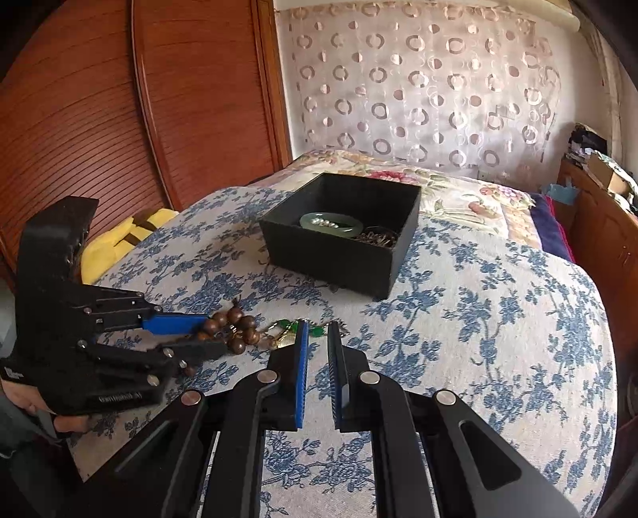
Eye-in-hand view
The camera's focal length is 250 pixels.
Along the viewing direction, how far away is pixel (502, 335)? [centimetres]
roughly 16.0 centimetres
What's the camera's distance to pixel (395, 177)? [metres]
roughly 1.135 metres
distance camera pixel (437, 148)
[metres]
roughly 1.661 metres
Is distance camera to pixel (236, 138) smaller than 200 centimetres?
yes
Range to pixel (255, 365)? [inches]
roughly 6.8 inches
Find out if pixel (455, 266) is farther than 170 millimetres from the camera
yes
